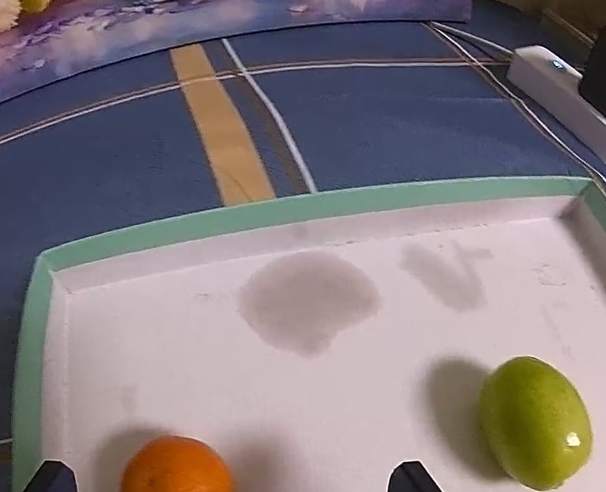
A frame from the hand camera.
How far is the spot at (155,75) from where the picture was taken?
About 31.3 cm

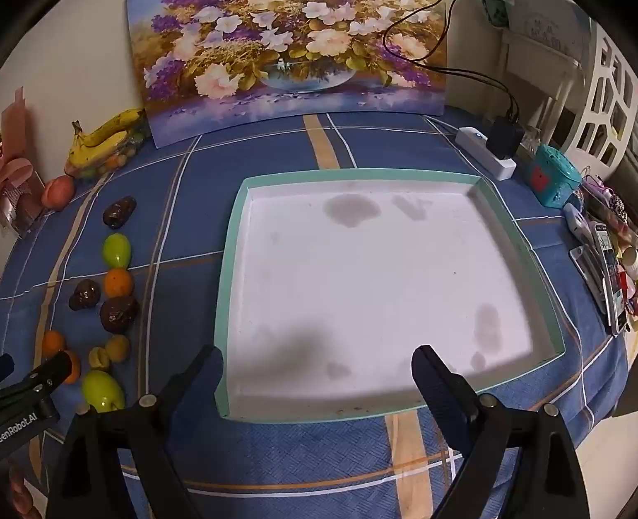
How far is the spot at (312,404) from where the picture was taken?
About 15.5 cm

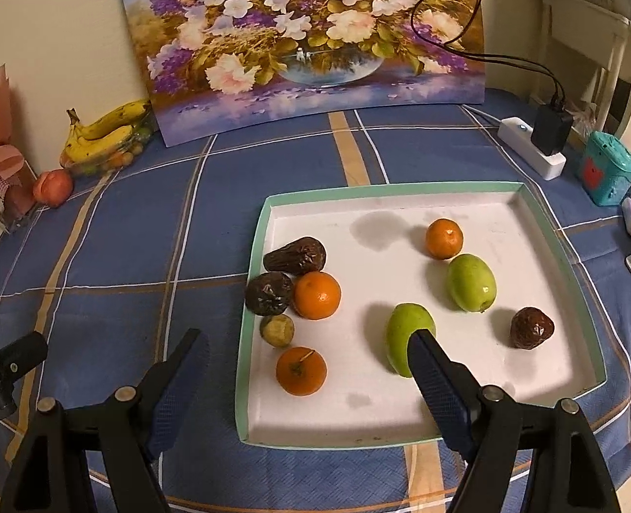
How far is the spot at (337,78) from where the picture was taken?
About 40.4 cm

